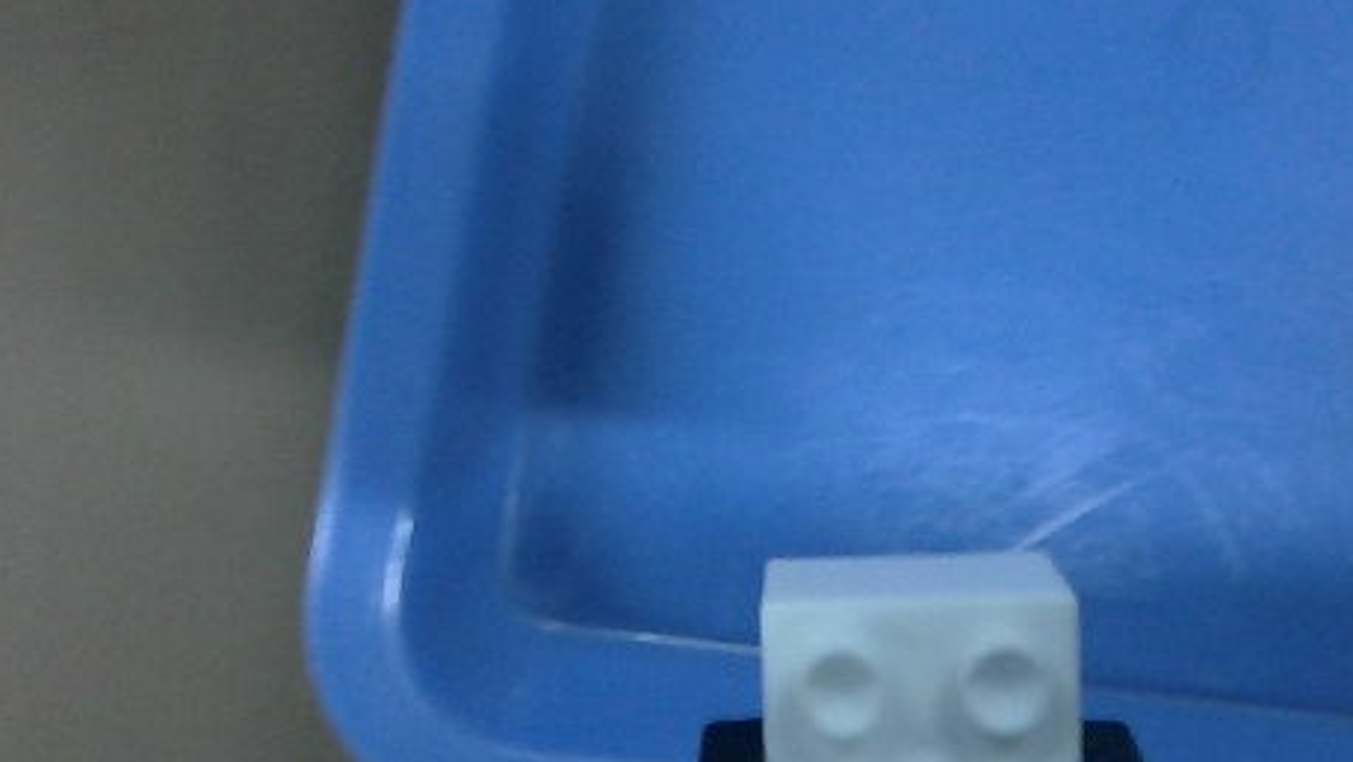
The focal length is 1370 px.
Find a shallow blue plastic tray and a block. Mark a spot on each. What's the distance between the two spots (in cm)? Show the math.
Shallow blue plastic tray: at (1106, 81), depth ≈ 24.1 cm
Block: at (917, 671), depth ≈ 13.6 cm
Difference in the image plane ≈ 8.6 cm
Depth difference = 24.1 - 13.6 = 10.5 cm
Total distance = √(difference in the image plane² + depth difference²) = √(8.6² + 10.5²) = 13.6 cm
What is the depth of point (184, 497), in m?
0.230
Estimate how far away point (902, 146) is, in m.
0.238
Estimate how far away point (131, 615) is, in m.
0.231
